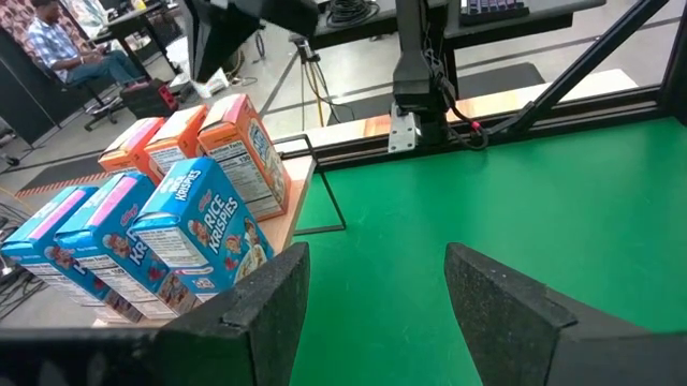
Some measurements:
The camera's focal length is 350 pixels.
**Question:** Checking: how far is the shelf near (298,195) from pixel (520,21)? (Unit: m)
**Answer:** They're about 0.774 meters apart.

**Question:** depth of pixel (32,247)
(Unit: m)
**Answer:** 0.265 meters or so.

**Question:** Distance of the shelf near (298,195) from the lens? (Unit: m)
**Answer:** I'd say 0.414 meters.

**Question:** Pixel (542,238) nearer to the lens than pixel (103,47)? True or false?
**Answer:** true

